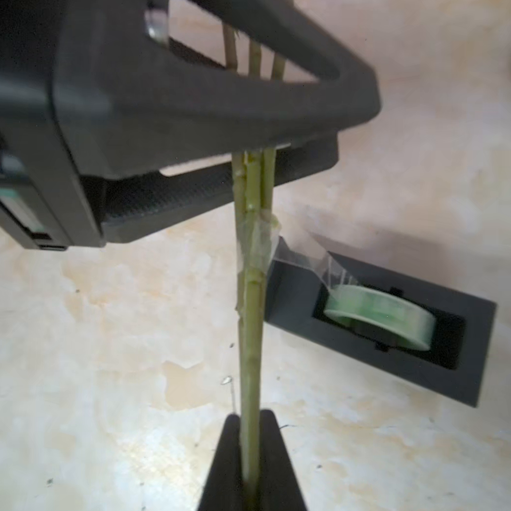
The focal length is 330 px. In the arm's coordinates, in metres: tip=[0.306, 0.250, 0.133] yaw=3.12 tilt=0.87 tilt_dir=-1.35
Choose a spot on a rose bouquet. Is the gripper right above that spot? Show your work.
Rose bouquet: pixel (250, 328)
Going straight down, the gripper lands at: (304, 406)
Error right in the image ≈ 0.007 m (measured in the arm's xy plane; from this camera angle, the point appears left of the landing spot)
Error up in the image ≈ 0.023 m
Image right, in the arm's axes = (cos(yaw), sin(yaw)) = (cos(3.12), sin(3.12)) = (-1.000, 0.022)
Image up, in the arm's axes = (-sin(yaw), cos(yaw)) = (-0.022, -1.000)
Move = error right × image right + error up × image up = 0.007 × (-1.000, 0.022) + 0.023 × (-0.022, -1.000) = (-0.008, -0.023) m
New position = tip + move = (0.306, 0.250) + (-0.008, -0.023) = (0.298, 0.227) m
Distance to move = √((-0.008)² + (-0.023)²) = 0.024 m
Lined up (within 0.02 m)? 0.024 ≥ 0.02, so no
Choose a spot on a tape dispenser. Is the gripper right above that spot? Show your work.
Tape dispenser: pixel (472, 348)
Going straight down, the gripper lands at: (304, 406)
Error right in the image ≈ 0.079 m
Error up in the image ≈ 0.026 m
Image right, in the arm's axes = (cos(yaw), sin(yaw)) = (cos(3.12), sin(3.12)) = (-1.000, 0.022)
Image up, in the arm's axes = (-sin(yaw), cos(yaw)) = (-0.022, -1.000)
Move = error right × image right + error up × image up = 0.079 × (-1.000, 0.022) + 0.026 × (-0.022, -1.000) = (-0.080, -0.024) m
New position = tip + move = (0.306, 0.250) + (-0.080, -0.024) = (0.226, 0.226) m
Distance to move = √((-0.080)² + (-0.024)²) = 0.084 m
Lined up (within 0.02 m)? 0.084 ≥ 0.02, so no
